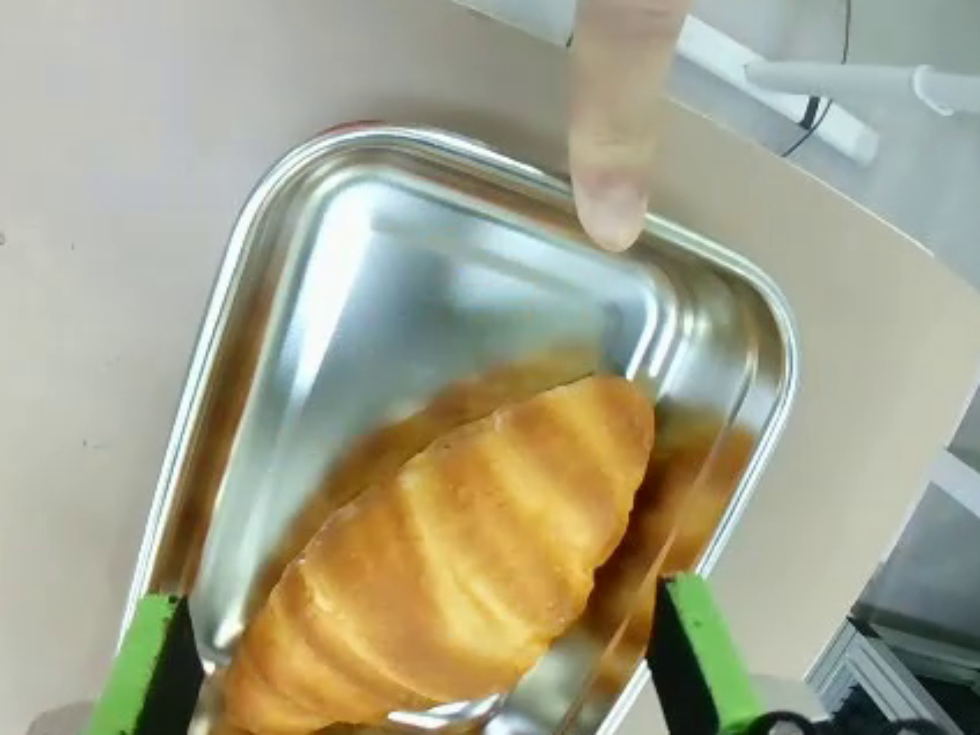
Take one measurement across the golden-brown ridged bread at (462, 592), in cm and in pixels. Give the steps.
Actual size ≈ 6.1 cm
Edges: (384, 480), (520, 675)
Size in pixels = √((520 − 384)² + (675 − 480)²) = 238 px
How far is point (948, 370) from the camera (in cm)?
23.5
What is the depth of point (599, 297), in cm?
21.9
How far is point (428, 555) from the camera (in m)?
0.194
